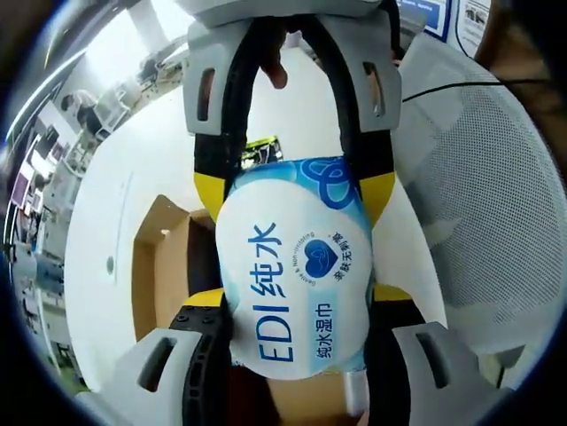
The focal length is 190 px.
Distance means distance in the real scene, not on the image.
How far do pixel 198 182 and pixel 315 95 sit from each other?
0.366 m

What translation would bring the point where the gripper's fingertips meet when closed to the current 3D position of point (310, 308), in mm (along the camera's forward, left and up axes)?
(-49, -11, 4)

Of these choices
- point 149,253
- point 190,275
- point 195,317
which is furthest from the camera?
point 149,253

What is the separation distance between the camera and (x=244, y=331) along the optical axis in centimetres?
7.8

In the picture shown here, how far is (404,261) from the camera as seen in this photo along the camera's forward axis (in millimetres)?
203

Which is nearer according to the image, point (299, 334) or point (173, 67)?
point (299, 334)

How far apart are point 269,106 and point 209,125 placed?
33.0cm

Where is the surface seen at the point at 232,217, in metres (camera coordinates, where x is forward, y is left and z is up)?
(0.089, 0.029, -0.006)

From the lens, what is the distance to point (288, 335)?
74mm

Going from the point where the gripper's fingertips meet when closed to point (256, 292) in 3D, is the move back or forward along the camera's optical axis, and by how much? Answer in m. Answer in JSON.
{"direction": "back", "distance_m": 0.044}

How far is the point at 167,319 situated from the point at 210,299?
0.178 meters

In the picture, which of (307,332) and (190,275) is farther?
(190,275)

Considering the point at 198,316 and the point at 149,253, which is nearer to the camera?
the point at 198,316

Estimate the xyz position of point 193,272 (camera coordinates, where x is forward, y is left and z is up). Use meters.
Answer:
(0.153, 0.093, -0.062)

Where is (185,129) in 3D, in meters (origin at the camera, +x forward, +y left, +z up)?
(0.386, 0.263, 0.191)

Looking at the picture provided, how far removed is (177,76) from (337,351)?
4291 mm

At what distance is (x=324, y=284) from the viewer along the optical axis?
77mm

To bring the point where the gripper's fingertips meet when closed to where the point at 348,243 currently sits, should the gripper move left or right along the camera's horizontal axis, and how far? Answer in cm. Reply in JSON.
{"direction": "right", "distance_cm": 2.8}

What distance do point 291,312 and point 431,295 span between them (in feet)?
0.726

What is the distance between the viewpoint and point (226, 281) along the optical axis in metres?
0.087

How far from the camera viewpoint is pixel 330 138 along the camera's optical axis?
0.982 ft

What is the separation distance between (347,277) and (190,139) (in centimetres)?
42.1

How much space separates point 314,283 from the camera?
77 mm

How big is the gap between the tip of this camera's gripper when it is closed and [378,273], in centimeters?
13.9

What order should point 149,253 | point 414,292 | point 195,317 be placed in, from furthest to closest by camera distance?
point 149,253 > point 414,292 > point 195,317

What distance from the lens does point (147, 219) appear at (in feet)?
0.582

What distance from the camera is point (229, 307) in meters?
0.084
